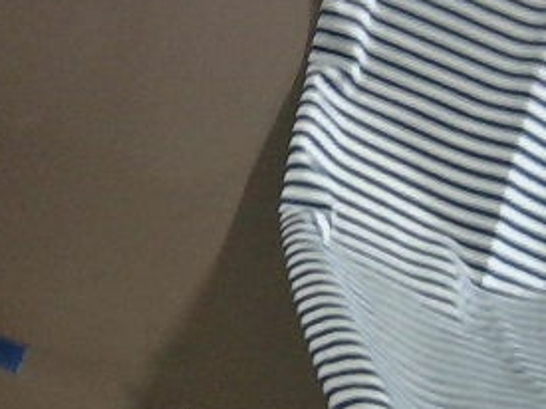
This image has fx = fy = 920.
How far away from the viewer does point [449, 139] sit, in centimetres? ~32.5 cm.
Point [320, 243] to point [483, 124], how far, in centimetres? ~7.3 cm.
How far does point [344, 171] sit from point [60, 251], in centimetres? ~10.2 cm.
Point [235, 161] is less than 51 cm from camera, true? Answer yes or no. Yes.
